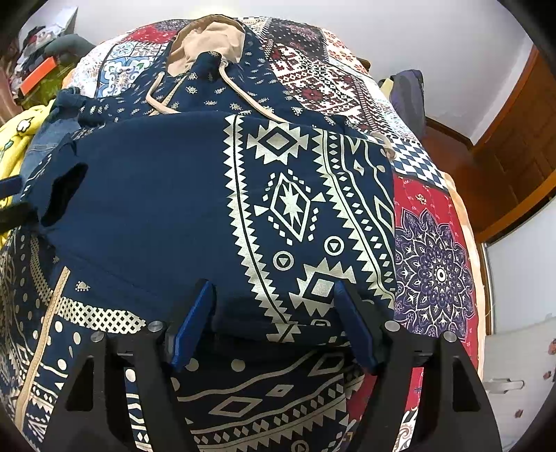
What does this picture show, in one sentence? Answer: A navy garment with white geometric patterns and a drawstring hood lies on a patchwork-patterned cover, with dark gripper fingers reaching in from the bottom edge.
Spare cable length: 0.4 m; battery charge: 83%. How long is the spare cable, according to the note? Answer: 0.4 m
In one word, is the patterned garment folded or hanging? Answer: Folded
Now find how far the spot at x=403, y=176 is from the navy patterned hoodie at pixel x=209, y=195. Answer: about 18.2 cm
